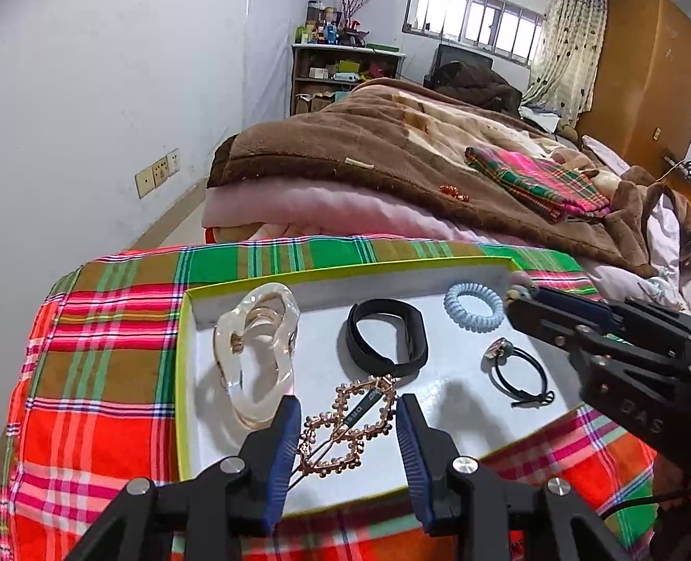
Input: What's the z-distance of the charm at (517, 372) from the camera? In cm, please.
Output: Its depth is about 22cm.
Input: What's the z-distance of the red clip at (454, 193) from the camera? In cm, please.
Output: Its depth is about 51cm.
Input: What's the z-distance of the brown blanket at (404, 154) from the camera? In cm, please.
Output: Its depth is about 52cm.
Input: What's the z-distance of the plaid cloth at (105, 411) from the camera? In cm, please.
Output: Its depth is about 16cm.
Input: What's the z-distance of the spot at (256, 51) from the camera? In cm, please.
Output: Its depth is about 137cm.
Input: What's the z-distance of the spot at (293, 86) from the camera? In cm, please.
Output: Its depth is about 197cm.
